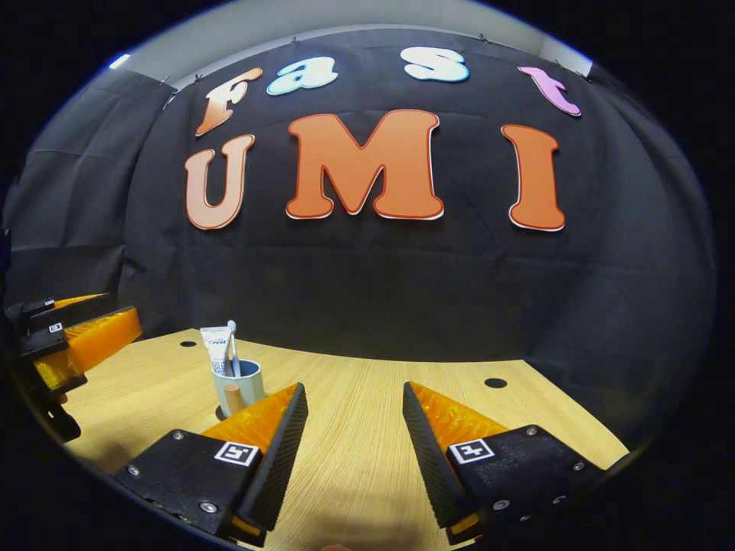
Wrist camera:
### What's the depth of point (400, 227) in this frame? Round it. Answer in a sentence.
It's 48 centimetres away.

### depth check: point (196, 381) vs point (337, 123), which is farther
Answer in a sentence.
Point (337, 123) is the farther one.

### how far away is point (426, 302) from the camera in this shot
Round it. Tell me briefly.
Depth: 50 centimetres.

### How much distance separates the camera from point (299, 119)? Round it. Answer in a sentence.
It's roughly 46 centimetres from the lens.

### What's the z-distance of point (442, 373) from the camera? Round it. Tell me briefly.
47 centimetres.

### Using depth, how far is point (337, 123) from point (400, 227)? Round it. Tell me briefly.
Estimated: 31 centimetres.

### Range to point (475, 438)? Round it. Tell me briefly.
Depth: 8 centimetres.

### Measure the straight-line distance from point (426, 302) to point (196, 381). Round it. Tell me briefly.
roughly 51 centimetres

